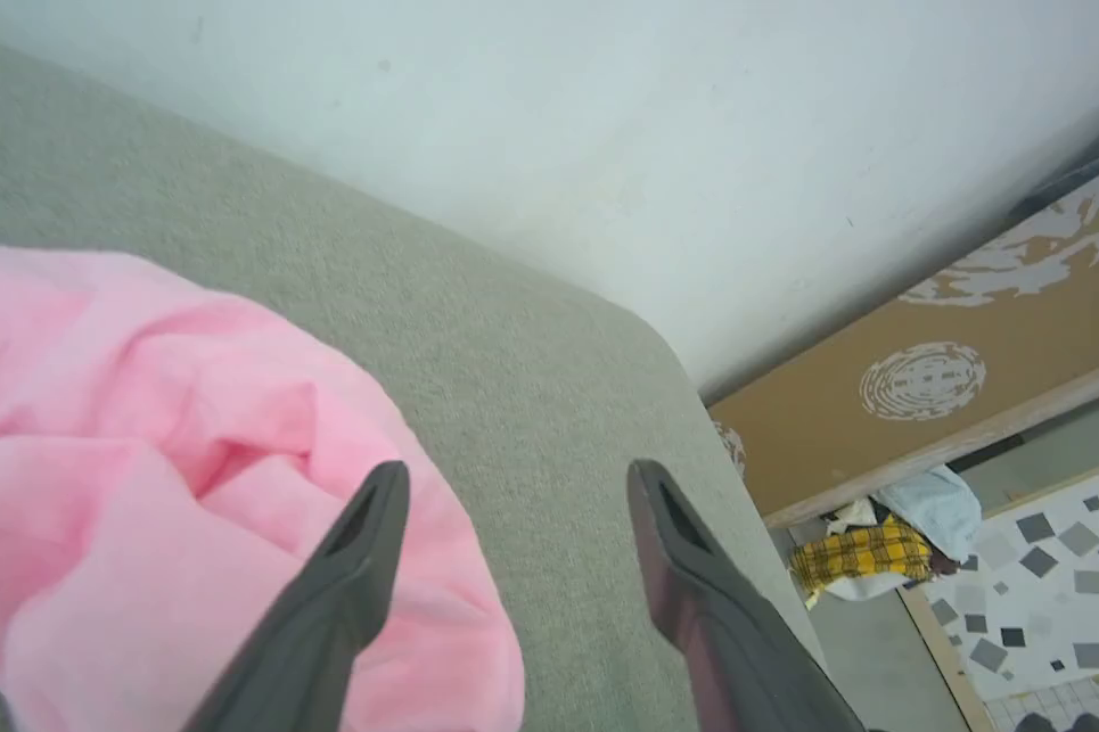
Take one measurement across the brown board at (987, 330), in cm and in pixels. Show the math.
Physical span: about 28.4 cm
Opposite edges: (948, 266), (1042, 422)
Apparent span = sqrt((1042 - 948)^2 + (422 - 266)^2) = 182 px
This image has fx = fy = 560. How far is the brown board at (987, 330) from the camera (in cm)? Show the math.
Depth = focal length * physical span / apparent span = 560 * 28.4 / 182 = 87.4 cm
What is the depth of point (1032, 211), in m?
0.905
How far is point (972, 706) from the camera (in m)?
1.297
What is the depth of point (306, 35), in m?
0.415
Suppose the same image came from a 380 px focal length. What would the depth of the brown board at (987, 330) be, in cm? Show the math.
Depth = focal length * physical span / apparent span = 380 * 28.4 / 182 = 59.3 cm
